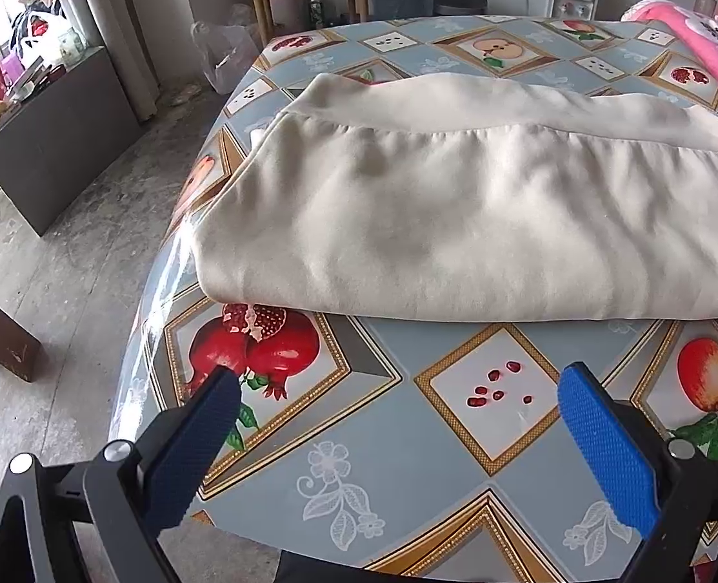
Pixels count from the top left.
From the viewpoint of this shot, is the spot at pixel x=429, y=411 under 36 cm away?
Yep

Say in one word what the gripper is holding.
Nothing

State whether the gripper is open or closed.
The gripper is open.

Less than 30 cm from the camera: is that where the spot @ x=397, y=430 is?
Yep

What's nearer the camera in this picture, the spot at pixel x=405, y=11 or the folded cream garment @ x=495, y=217? Answer in a sentence.
The folded cream garment @ x=495, y=217 is closer to the camera.

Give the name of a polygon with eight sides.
An octagon

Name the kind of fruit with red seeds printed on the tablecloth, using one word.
Pomegranate

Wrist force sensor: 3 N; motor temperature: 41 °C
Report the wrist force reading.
The wrist force reading is 3 N.

